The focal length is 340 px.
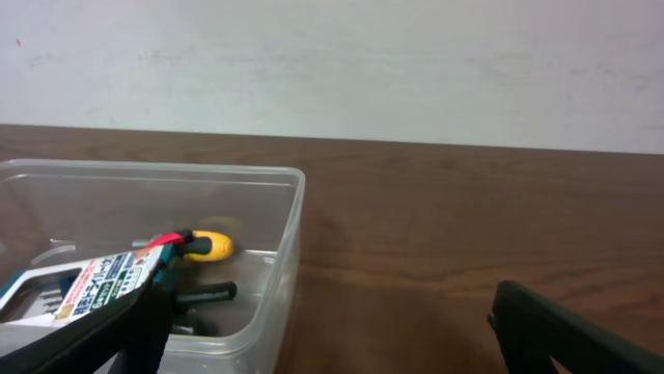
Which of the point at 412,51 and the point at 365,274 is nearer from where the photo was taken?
the point at 365,274

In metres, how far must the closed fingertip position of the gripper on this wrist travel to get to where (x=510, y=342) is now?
0.048

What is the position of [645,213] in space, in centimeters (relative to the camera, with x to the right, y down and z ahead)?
(39.3, 3.4, 41.3)

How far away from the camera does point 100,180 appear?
0.331 metres

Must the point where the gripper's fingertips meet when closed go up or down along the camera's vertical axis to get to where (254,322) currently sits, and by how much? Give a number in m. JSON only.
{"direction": "down", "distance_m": 0.037}

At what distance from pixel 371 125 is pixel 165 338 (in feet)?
1.734

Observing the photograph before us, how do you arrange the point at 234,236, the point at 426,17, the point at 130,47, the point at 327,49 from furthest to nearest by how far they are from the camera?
1. the point at 130,47
2. the point at 327,49
3. the point at 426,17
4. the point at 234,236

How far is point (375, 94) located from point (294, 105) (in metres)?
0.141

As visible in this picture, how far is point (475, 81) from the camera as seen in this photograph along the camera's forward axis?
0.532 meters

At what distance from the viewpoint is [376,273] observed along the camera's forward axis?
331mm

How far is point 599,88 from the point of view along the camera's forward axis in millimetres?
518

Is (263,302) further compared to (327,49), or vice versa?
(327,49)

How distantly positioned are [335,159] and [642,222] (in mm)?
401

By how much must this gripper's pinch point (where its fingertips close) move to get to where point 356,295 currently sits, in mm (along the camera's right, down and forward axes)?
(25, 66, 214)

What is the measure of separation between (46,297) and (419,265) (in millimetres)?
337

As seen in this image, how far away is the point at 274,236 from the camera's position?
0.345 metres

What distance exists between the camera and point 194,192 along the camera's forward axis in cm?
32.8

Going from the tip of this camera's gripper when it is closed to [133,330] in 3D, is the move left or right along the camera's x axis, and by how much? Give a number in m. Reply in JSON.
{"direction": "left", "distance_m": 0.046}

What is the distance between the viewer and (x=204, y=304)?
298 millimetres

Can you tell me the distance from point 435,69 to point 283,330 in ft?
1.453

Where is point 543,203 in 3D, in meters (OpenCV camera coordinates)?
(0.279, 0.023, 0.436)

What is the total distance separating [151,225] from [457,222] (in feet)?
1.131

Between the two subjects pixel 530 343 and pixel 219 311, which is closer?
pixel 530 343

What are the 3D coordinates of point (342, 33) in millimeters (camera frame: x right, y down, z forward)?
(22, -235, 520)

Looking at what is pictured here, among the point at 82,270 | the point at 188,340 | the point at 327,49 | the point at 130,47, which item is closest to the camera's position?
the point at 188,340

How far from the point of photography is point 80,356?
0.204 ft

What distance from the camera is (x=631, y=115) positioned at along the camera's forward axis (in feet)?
1.741
